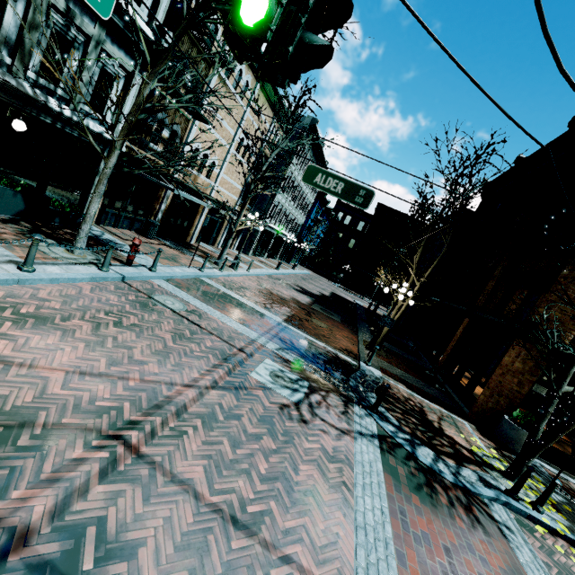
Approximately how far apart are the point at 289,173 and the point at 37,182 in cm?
2125

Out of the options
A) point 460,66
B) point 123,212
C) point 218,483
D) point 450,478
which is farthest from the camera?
point 123,212

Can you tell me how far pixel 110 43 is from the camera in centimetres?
950

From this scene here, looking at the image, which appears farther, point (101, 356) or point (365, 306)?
point (365, 306)

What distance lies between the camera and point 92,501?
2902mm

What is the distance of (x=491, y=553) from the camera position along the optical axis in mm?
4832

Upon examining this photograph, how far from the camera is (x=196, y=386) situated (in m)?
5.41

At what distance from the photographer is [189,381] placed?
215 inches

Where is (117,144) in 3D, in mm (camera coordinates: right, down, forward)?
(-4633, -3900, 7824)

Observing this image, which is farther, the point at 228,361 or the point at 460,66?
the point at 228,361

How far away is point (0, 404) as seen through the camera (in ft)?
11.1

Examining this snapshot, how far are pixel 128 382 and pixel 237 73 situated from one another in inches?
701

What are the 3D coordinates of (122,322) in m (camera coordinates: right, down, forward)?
(-3.62, 0.78, 6.32)

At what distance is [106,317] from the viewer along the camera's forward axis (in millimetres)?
6211

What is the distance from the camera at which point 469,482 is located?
6.62 m

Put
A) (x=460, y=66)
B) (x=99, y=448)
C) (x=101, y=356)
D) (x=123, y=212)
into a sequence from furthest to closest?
(x=123, y=212) > (x=101, y=356) > (x=99, y=448) > (x=460, y=66)

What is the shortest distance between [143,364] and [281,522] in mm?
3452

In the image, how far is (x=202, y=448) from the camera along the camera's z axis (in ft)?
13.6

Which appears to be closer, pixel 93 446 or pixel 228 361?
pixel 93 446

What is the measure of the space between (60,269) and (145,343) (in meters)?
3.24

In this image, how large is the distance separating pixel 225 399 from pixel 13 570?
3350 mm

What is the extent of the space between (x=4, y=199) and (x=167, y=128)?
24.6 feet

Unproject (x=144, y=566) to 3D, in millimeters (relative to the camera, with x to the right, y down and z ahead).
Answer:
(-1303, 2536, 2613)
